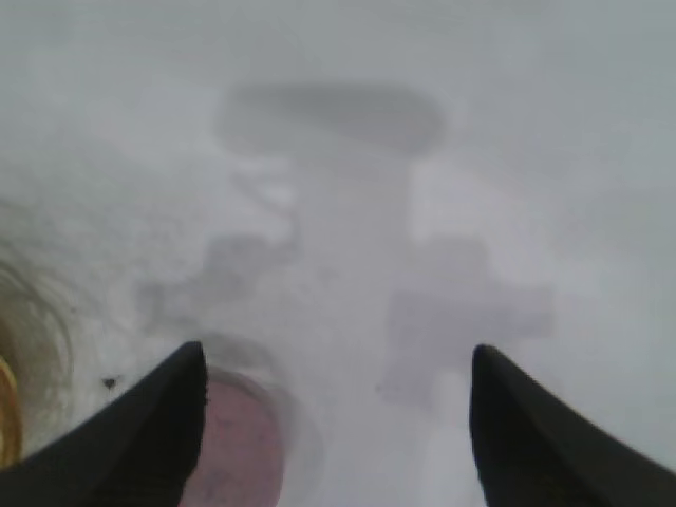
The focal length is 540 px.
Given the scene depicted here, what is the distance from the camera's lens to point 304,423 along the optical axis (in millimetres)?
216

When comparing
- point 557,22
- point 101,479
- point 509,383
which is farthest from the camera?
point 557,22

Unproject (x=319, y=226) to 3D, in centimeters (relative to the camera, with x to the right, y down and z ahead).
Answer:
(-0.8, -0.6, 20.5)

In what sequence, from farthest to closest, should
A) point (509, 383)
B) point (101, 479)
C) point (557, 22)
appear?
1. point (557, 22)
2. point (509, 383)
3. point (101, 479)

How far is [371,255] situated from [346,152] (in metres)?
0.040

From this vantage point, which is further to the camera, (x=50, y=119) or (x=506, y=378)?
(x=50, y=119)

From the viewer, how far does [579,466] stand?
7.5 centimetres

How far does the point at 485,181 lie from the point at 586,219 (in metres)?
0.040

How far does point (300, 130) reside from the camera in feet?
0.664

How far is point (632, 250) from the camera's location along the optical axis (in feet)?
0.669

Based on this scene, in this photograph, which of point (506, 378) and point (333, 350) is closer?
point (506, 378)

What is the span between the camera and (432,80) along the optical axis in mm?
199

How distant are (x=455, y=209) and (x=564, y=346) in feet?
0.227

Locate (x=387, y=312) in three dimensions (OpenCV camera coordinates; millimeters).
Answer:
(18, 27, 207)

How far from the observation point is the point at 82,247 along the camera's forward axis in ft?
0.688

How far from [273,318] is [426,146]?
3.45 inches

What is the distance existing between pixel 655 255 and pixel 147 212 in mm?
193

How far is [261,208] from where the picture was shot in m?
0.205

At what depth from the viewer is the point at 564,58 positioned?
197 mm

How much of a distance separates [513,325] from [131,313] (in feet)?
0.486

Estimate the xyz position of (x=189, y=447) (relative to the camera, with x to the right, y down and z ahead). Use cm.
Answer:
(-3.0, 4.1, 10.9)

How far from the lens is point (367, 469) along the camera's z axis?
219 mm

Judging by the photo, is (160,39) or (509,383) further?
(160,39)
